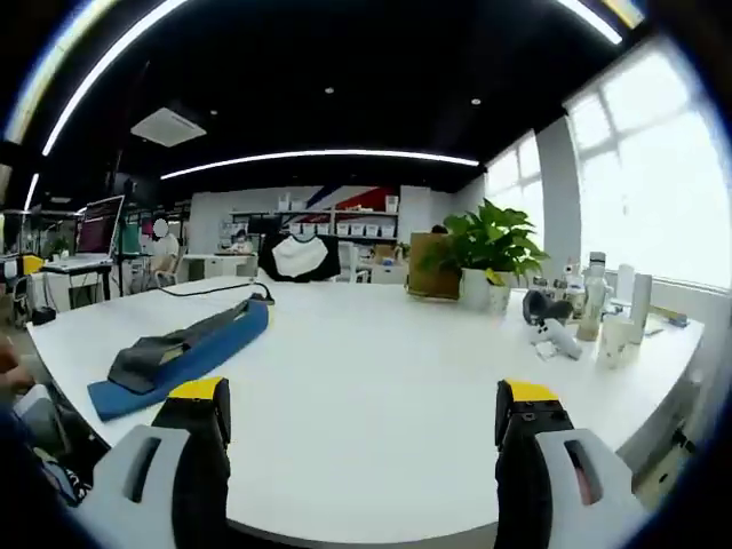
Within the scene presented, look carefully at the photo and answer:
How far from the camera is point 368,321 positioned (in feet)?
1.839

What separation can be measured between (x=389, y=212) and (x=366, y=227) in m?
0.610

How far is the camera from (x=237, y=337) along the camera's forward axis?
0.353m

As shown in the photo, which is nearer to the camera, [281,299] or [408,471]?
[408,471]

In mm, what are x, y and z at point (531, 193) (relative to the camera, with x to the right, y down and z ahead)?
(2177, -1033, 2455)

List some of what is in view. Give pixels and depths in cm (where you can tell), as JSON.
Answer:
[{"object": "template", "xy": [132, 395]}, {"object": "plant", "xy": [486, 246], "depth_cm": 66.0}, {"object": "garment", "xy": [173, 343], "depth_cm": 27.4}, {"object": "brown box", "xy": [432, 265], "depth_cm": 86.0}]

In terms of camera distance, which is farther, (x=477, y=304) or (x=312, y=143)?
(x=312, y=143)

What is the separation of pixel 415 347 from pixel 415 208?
205.81 inches

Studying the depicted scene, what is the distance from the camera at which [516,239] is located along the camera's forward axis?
597mm

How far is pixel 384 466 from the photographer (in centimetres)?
14.4

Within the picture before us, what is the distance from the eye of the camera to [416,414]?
0.708 feet

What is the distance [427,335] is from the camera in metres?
0.470

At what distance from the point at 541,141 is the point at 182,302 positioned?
345.4 centimetres

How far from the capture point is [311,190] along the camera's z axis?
552.9cm

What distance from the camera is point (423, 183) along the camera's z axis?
5.250 metres

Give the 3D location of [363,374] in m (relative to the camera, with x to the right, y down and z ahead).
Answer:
(0.000, 0.136, 0.306)

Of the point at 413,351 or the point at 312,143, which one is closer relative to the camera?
the point at 413,351

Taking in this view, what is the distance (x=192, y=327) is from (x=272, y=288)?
0.583 metres
